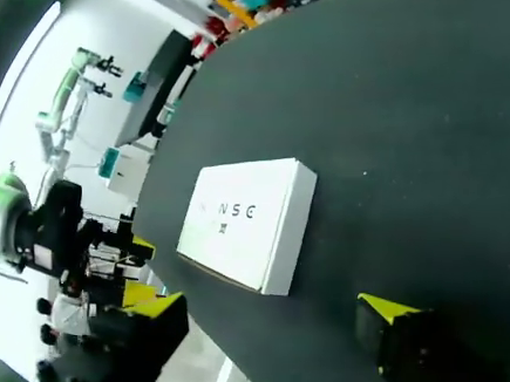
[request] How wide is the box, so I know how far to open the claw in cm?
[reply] 14.7 centimetres
